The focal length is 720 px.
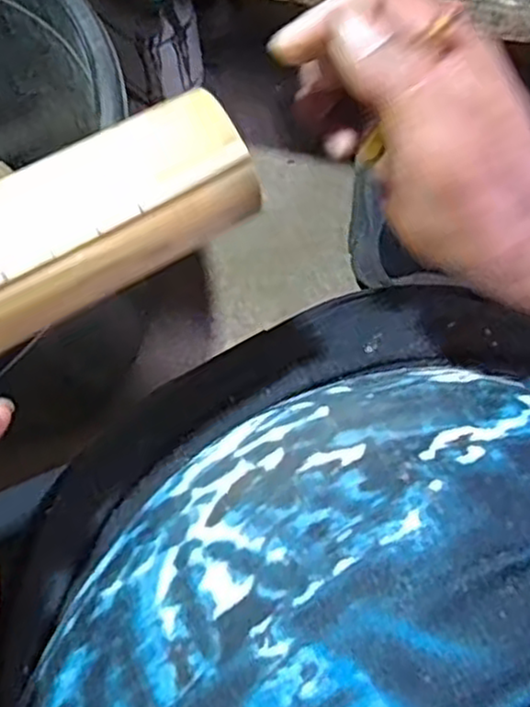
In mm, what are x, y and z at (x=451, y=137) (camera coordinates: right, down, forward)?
(60, -71, 225)

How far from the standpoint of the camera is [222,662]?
0.267 meters

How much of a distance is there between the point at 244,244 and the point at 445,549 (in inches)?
32.14

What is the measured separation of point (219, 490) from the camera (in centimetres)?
30.2

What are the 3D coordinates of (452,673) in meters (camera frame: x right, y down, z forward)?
(0.058, 0.095, 0.251)

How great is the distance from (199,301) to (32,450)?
1.131ft

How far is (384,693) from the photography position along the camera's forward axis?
252mm

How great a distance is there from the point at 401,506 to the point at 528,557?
1.72 inches

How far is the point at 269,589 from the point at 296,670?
1.00 inches

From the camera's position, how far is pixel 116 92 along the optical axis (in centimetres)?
54.8

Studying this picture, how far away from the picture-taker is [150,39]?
3.088ft

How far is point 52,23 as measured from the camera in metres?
0.624

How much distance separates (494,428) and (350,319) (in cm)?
14.2

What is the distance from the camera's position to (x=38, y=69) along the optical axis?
0.754 metres

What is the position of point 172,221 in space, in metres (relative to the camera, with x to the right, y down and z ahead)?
(-0.035, -0.051, 0.265)

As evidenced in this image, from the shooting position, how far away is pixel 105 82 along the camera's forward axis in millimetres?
546

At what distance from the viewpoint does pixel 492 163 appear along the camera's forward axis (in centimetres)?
22.9
